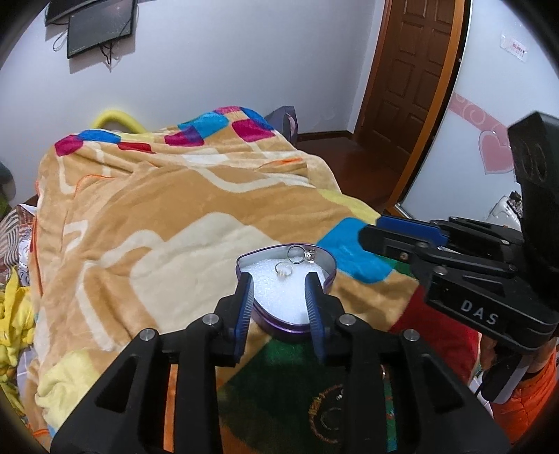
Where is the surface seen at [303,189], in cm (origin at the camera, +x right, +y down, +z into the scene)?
(3.9, -6.0, 35.6)

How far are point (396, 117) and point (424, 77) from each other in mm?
476

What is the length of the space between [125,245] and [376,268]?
0.317m

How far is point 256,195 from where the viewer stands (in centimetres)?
31.8

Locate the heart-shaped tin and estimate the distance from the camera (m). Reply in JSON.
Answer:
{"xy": [287, 307], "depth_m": 0.176}

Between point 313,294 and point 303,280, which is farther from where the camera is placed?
point 303,280

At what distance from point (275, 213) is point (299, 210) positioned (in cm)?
3.7

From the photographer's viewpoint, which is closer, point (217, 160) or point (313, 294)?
point (313, 294)

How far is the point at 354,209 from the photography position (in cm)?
33.0

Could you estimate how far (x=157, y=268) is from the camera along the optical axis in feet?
0.707

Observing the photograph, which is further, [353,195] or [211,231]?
[353,195]

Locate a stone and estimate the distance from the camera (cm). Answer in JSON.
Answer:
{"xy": [300, 254], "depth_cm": 22.9}

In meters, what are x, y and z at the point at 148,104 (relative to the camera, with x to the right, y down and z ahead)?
(-0.781, -0.717, 0.947)

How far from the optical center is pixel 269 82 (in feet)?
4.176

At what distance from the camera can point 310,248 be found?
23.0 centimetres

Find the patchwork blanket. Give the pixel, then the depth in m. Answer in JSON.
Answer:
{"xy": [167, 209], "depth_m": 0.257}

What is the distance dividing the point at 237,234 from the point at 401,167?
6.084 ft

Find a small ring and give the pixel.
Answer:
[284,270]

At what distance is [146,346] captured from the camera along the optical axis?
0.055m

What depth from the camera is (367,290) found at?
8.74 inches

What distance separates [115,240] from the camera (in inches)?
8.64
